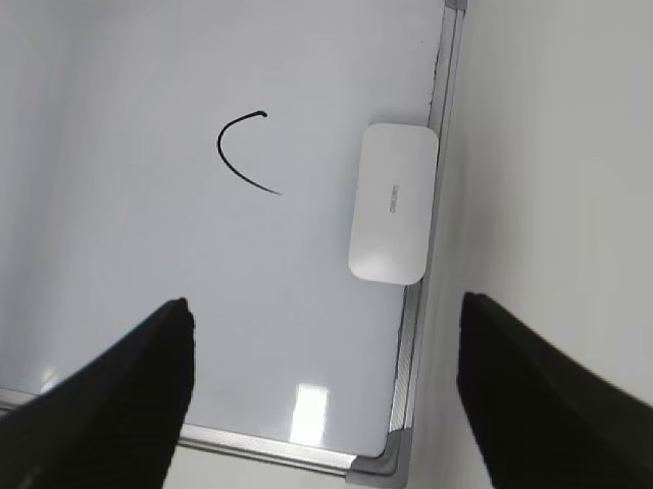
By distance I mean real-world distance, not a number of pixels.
* **range the spot at pixel (114, 167) to the spot at pixel (135, 212):** 4.6 centimetres
* **the spot at pixel (419, 239)–the spot at pixel (482, 409) distance:** 29.2 centimetres
* **viewer distance to the spot at pixel (135, 212):** 44.5 centimetres
* **the spot at pixel (173, 285)–the spot at pixel (433, 239) distance:** 22.5 centimetres
* **closer one (the spot at pixel (482, 409), the spot at pixel (114, 167)):** the spot at pixel (482, 409)
* **the spot at pixel (436, 170) depth estimate:** 42.8 centimetres
* **distance from camera to the spot at pixel (173, 285):** 43.1 centimetres
